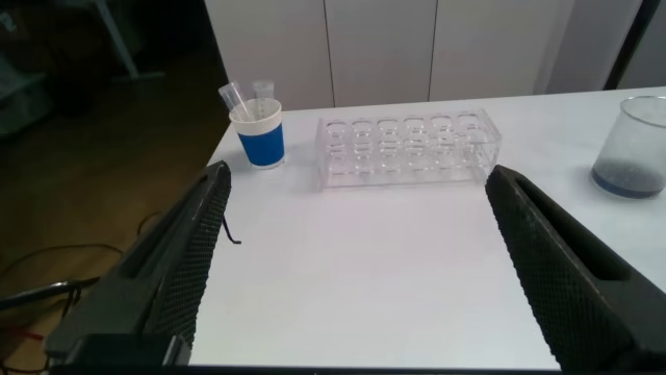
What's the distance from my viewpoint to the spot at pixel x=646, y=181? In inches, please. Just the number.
15.4

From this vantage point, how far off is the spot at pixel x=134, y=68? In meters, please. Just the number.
3.265

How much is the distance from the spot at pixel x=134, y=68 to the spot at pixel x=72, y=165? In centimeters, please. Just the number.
153.4

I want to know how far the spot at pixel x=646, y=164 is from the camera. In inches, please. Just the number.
14.9

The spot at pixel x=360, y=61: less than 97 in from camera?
Yep

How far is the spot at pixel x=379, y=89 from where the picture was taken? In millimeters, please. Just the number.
1386

